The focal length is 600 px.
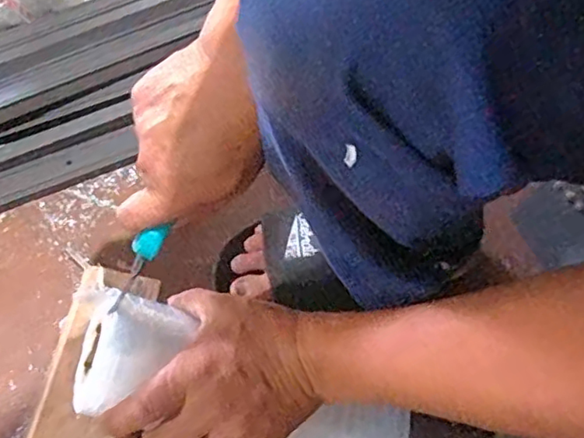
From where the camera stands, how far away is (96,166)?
0.63 metres

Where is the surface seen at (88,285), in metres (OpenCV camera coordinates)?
(-0.177, 0.058, 0.497)

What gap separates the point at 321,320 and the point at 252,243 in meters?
0.23

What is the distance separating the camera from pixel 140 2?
0.71m

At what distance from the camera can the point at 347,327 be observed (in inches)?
14.15

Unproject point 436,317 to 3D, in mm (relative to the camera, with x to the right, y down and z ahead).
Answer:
(73, 51, 322)

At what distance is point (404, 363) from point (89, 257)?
0.39 meters

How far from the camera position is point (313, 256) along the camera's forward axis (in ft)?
1.83

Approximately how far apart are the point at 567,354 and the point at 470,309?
0.204ft

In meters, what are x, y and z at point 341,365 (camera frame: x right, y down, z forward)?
(0.027, 0.084, 0.347)

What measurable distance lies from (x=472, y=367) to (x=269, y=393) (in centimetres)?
14.2

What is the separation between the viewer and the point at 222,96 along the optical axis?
1.115ft

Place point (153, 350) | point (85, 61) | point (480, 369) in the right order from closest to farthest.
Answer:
1. point (480, 369)
2. point (153, 350)
3. point (85, 61)

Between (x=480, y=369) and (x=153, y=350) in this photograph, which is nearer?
(x=480, y=369)

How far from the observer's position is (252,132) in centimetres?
35.0

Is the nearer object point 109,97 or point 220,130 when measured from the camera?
point 220,130

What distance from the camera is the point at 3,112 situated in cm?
58.2

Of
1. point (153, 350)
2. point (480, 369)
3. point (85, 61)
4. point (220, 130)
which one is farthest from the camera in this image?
point (85, 61)

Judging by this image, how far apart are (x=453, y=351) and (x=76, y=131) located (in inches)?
18.98

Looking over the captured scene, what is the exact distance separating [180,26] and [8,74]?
0.649 feet

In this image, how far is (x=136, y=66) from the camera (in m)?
0.66

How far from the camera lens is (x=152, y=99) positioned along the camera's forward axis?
36.1 cm

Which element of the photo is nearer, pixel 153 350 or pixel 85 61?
pixel 153 350
